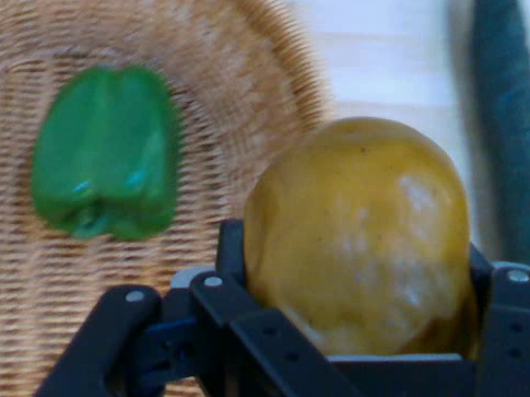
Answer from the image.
> Toward the green pepper at 107,153: must the cucumber at 513,82 shift left or right in the frame?
Left
> Which way, left or right, should the cucumber at 513,82 be dragged across the image to reach the yellow pepper at 358,230?
Left
> The green pepper at 107,153 stays where it is. Does the yellow pepper at 358,230 need to move up or down in the image to get there?
Up
